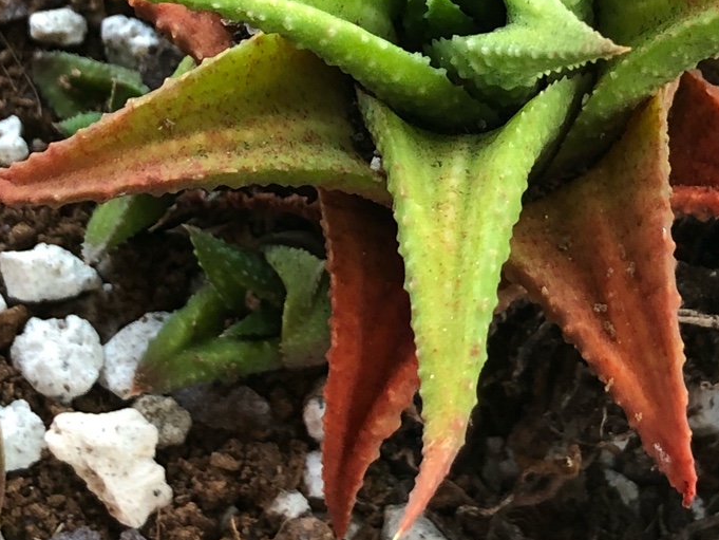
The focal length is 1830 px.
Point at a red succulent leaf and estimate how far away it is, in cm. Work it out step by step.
Pixel: (619, 283)
Opposite edges: (598, 163), (687, 505)
Size in the image = sqrt((687 - 598)^2 + (505 - 163)^2) = 353 px
Real size ≈ 2.3 cm
Depth = focal length * real size / size in the image = 1830 * 2.3 / 353 = 11.9 cm
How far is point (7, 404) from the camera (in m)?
0.155
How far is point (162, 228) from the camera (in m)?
0.162
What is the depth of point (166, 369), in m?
0.151
